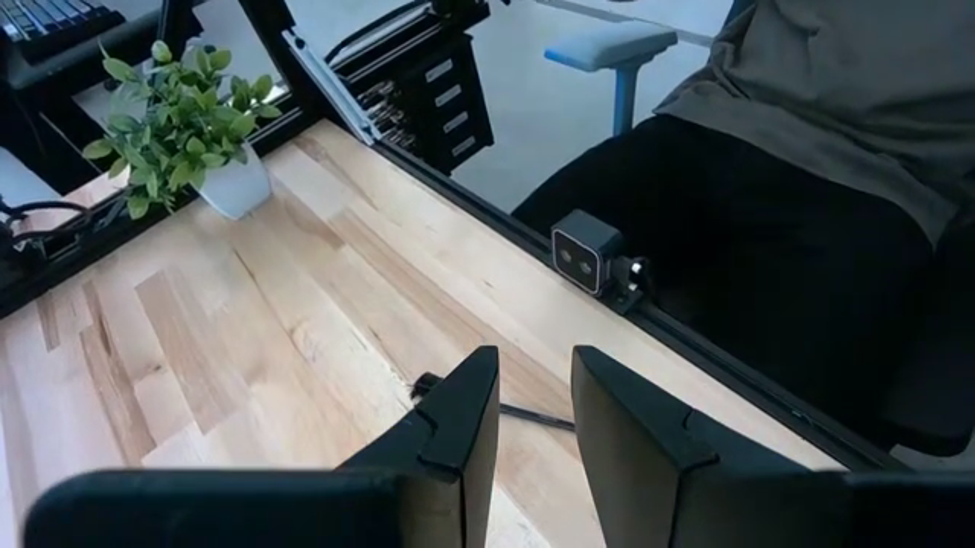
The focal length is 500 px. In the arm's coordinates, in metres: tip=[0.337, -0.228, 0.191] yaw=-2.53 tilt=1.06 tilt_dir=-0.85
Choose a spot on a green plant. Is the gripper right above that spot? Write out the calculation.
Green plant: at (188, 137)
Spot straight below the gripper: below the image
Gap right in the image ≈ -0.297 m
Gap up in the image ≈ 0.313 m
Image right, in the arm's axes = (cos(yaw), sin(yaw)) = (cos(-2.53), sin(-2.53)) = (-0.819, -0.574)
Image up, in the arm's axes = (-sin(yaw), cos(yaw)) = (0.574, -0.819)
Move = gap right × image right + gap up × image up = -0.297 × (-0.819, -0.574) + 0.313 × (0.574, -0.819) = (0.423, -0.086) m
Target = tip + move = (0.337, -0.228) + (0.423, -0.086) = (0.760, -0.314) m
Distance to move = √(0.423² + (-0.086)²) = 0.432 m
Lined up (within 0.02 m)? 0.432 ≥ 0.02, so no
